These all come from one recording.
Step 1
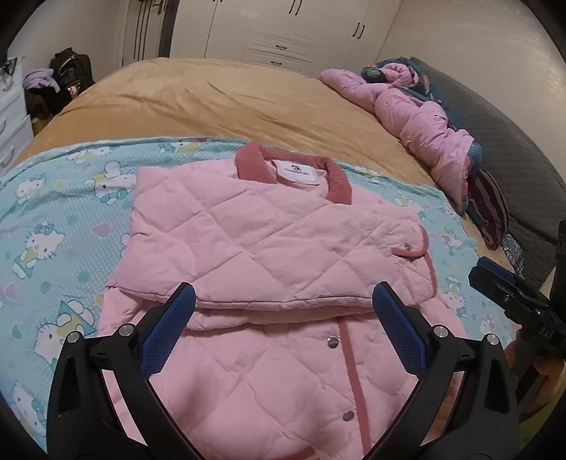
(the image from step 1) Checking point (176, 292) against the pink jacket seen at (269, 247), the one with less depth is point (176, 292).
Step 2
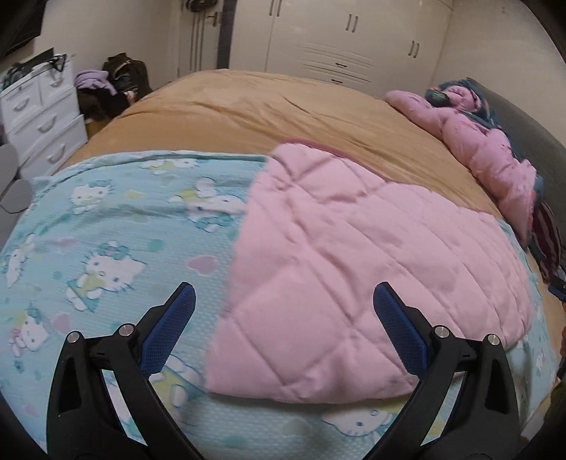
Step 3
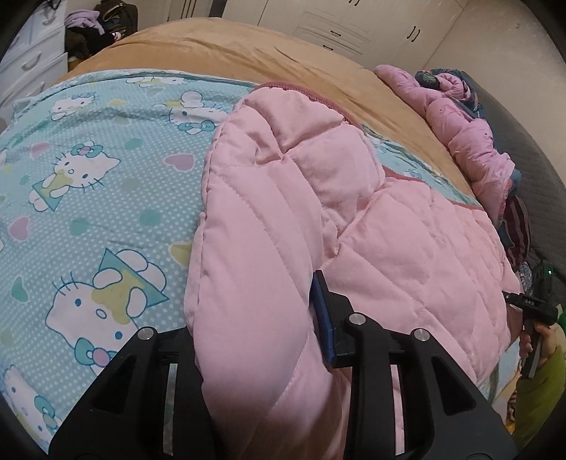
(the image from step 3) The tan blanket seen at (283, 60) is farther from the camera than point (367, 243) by 42.3 centimeters.
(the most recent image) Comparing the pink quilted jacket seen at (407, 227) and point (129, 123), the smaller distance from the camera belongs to the pink quilted jacket seen at (407, 227).
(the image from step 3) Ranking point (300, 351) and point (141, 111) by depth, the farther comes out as point (141, 111).
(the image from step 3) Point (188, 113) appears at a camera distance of 25.8 centimeters.
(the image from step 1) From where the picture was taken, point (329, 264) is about 23.3 centimeters away.
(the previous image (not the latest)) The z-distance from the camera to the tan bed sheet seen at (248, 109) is 60.2 centimeters.
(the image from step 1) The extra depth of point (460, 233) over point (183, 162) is 18.0 centimeters.
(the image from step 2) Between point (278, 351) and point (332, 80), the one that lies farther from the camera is point (332, 80).
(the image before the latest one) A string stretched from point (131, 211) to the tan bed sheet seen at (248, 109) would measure 48.7 centimeters.
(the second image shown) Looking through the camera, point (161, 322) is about 7.3 centimeters away.
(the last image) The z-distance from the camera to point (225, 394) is 4.9 centimeters.
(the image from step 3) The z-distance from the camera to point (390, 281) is 11.8 centimeters.
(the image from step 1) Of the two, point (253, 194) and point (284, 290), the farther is point (253, 194).
